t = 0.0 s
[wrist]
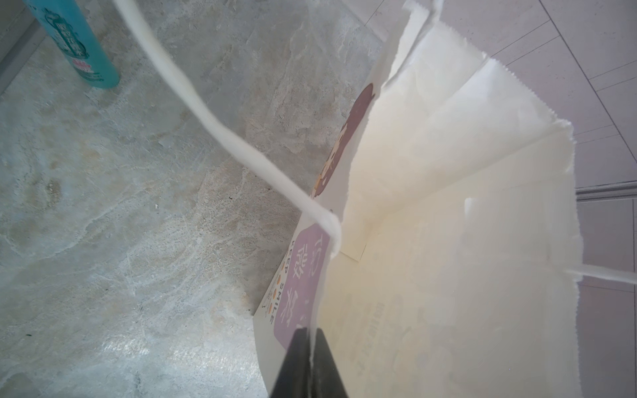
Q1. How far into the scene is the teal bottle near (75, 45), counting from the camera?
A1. Approx. 202 mm

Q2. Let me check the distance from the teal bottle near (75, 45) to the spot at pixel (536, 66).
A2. Approx. 743 mm

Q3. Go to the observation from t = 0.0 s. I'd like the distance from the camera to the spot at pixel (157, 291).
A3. Approx. 272 mm

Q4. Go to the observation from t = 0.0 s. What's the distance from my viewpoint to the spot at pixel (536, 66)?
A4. Approx. 460 mm

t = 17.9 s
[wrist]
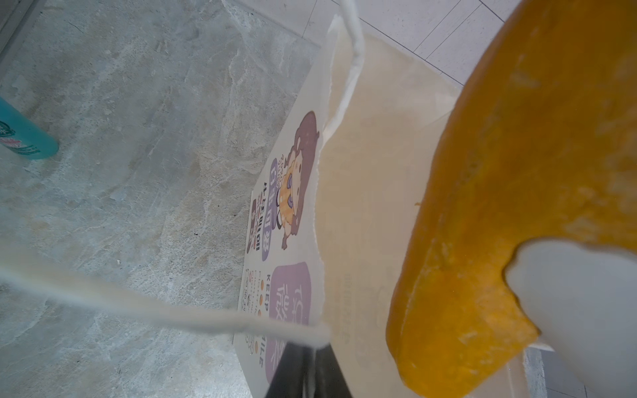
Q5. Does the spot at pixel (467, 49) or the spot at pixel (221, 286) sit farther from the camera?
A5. The spot at pixel (467, 49)

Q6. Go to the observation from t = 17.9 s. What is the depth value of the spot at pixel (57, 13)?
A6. Approx. 297 mm

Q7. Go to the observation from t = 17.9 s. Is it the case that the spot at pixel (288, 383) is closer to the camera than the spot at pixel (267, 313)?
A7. Yes

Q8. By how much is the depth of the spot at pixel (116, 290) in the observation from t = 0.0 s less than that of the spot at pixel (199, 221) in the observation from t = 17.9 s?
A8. 60 mm

